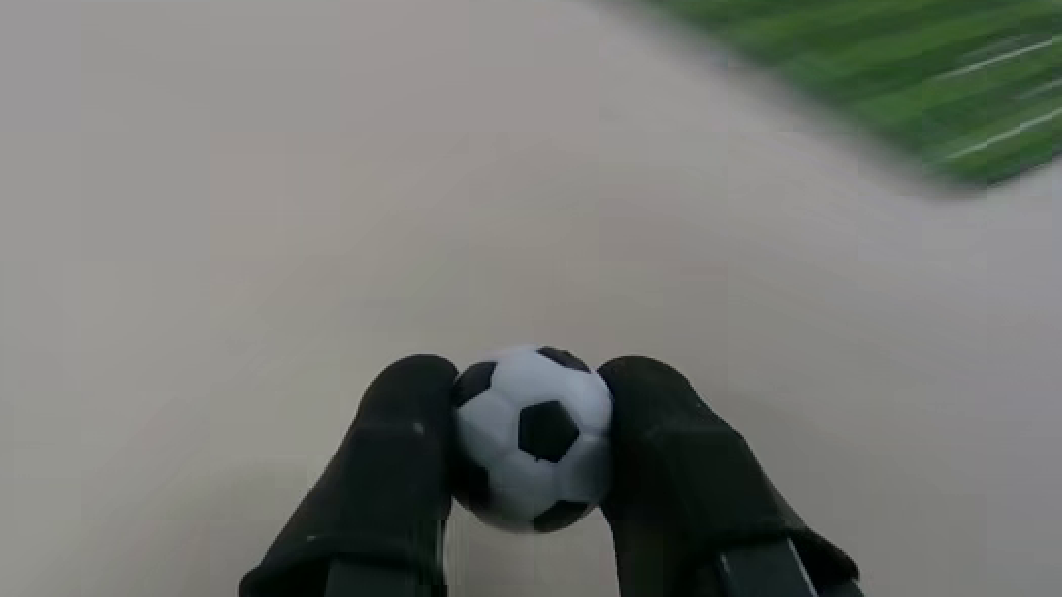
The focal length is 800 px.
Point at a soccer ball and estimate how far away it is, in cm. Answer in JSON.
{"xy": [528, 434], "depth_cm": 8.4}
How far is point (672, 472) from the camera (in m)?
0.072
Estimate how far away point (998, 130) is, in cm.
21.8
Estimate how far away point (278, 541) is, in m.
0.066
